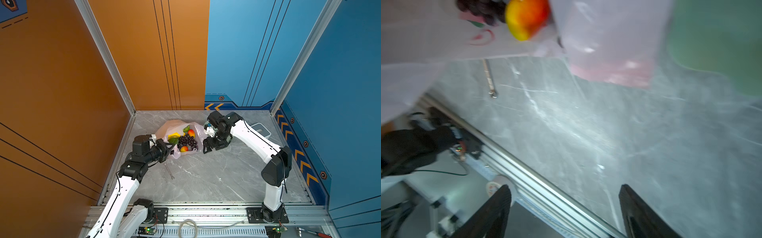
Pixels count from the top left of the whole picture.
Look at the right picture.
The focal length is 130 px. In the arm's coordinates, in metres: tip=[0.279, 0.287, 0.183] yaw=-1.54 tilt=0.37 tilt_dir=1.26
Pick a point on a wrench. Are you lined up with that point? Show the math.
Wrench: at (488, 76)
Spot straight below the gripper: (597, 113)
Error right in the picture ≈ -0.241 m
Error up in the picture ≈ 0.056 m
Picture right, in the arm's axes = (cos(yaw), sin(yaw)) = (cos(-1.54), sin(-1.54)) = (0.031, -1.000)
Picture up, in the arm's axes = (-sin(yaw), cos(yaw)) = (1.000, 0.031)
Move = error right × picture right + error up × picture up = -0.241 × (0.031, -1.000) + 0.056 × (1.000, 0.031) = (0.049, 0.243) m
New position = tip + move = (0.279, 0.287) + (0.049, 0.243) = (0.328, 0.530) m
Distance to move = √(0.049² + 0.243²) = 0.248 m
Lined up (within 0.02 m)? 0.248 ≥ 0.02, so no
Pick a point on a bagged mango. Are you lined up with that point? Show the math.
Bagged mango: at (525, 18)
Spot straight below the gripper: (597, 113)
Error right in the picture ≈ -0.101 m
Error up in the picture ≈ 0.135 m
Picture right, in the arm's axes = (cos(yaw), sin(yaw)) = (cos(-1.54), sin(-1.54)) = (0.031, -1.000)
Picture up, in the arm's axes = (-sin(yaw), cos(yaw)) = (1.000, 0.031)
Move = error right × picture right + error up × picture up = -0.101 × (0.031, -1.000) + 0.135 × (1.000, 0.031) = (0.132, 0.105) m
New position = tip + move = (0.279, 0.287) + (0.132, 0.105) = (0.411, 0.392) m
Distance to move = √(0.132² + 0.105²) = 0.169 m
Lined up (within 0.02 m)? 0.169 ≥ 0.02, so no
